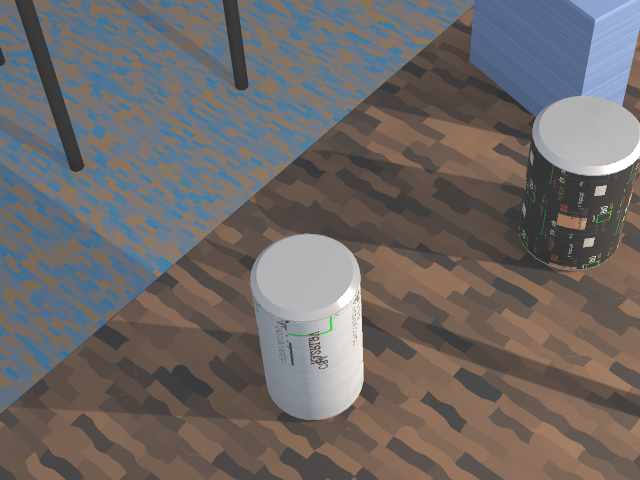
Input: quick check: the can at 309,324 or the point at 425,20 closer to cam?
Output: the can at 309,324
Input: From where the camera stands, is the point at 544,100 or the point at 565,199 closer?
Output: the point at 565,199
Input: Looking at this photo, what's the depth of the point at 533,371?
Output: 74.9cm
